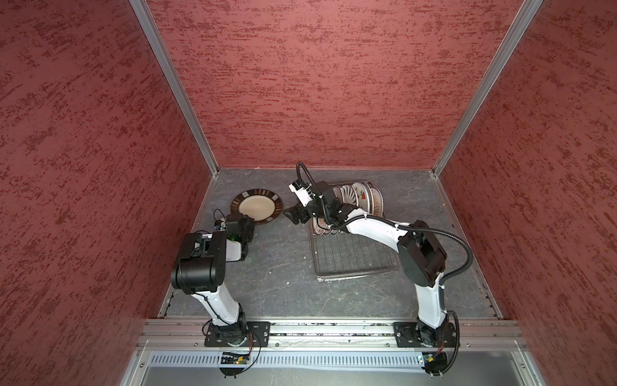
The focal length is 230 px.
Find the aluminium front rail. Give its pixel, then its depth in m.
(294, 342), 0.738 m
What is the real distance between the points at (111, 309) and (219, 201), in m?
0.553
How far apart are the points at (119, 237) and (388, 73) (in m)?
1.044
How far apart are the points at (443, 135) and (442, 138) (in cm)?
2.0
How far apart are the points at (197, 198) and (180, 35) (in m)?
0.660
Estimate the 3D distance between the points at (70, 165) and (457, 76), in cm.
124.1
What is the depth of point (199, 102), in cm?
99.4
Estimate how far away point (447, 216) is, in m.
1.085
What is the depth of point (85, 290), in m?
0.565
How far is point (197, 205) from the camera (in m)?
1.121
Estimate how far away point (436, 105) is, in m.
1.005
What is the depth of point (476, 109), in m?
0.991
